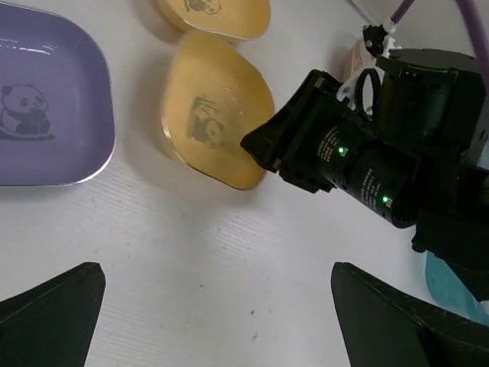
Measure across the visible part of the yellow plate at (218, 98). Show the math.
Actual size ≈ 13.9 cm
Opposite edges: (206, 174), (229, 45)
Size in pixels = √((229 - 206)² + (174 - 45)²) = 131 px
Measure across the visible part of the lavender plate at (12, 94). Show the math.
Actual size ≈ 14.0 cm
Opposite edges: (13, 6), (13, 184)
Size in pixels = 184 - 6 = 178 px
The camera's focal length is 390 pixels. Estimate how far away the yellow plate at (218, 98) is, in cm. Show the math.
Distance from the camera = focal length · actual size / size in pixels = 390 · 13.9 / 131 = 41.4 cm
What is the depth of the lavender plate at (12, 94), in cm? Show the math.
Distance from the camera = focal length · actual size / size in pixels = 390 · 14.0 / 178 = 30.7 cm
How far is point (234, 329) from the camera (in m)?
0.404
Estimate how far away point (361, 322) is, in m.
0.120
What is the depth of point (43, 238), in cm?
31.5
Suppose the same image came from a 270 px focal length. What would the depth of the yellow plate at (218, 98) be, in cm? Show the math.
Distance from the camera = focal length · actual size / size in pixels = 270 · 13.9 / 131 = 28.6 cm
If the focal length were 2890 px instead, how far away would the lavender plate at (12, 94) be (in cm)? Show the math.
Distance from the camera = focal length · actual size / size in pixels = 2890 · 14.0 / 178 = 227.3 cm
